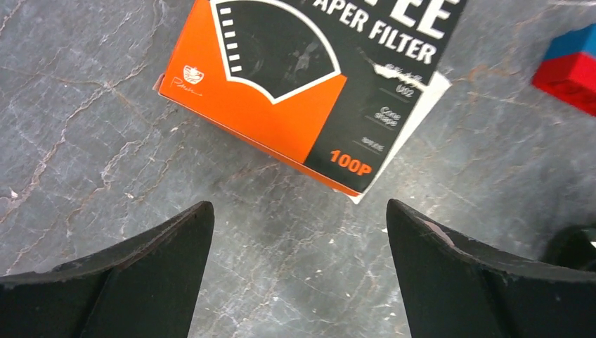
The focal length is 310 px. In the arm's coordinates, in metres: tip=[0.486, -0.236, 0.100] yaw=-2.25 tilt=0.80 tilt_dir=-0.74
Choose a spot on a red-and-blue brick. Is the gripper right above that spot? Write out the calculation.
Red-and-blue brick: pixel (566, 73)
Going straight down, the gripper lands at: (293, 185)
Gap right in the image ≈ 0.188 m
Gap up in the image ≈ 0.079 m
Image right, in the arm's axes = (cos(yaw), sin(yaw)) = (cos(-2.25), sin(-2.25)) = (-0.628, -0.778)
Image up, in the arm's axes = (-sin(yaw), cos(yaw)) = (0.778, -0.628)
Move = gap right * image right + gap up * image up = 0.188 * (-0.628, -0.778) + 0.079 * (0.778, -0.628) = (-0.057, -0.196) m
Target = tip + move = (0.486, -0.236) + (-0.057, -0.196) = (0.429, -0.432) m
Distance to move = sqrt((-0.057)^2 + (-0.196)^2) = 0.204 m
Lined up (within 0.02 m)? 0.204 >= 0.02, so no
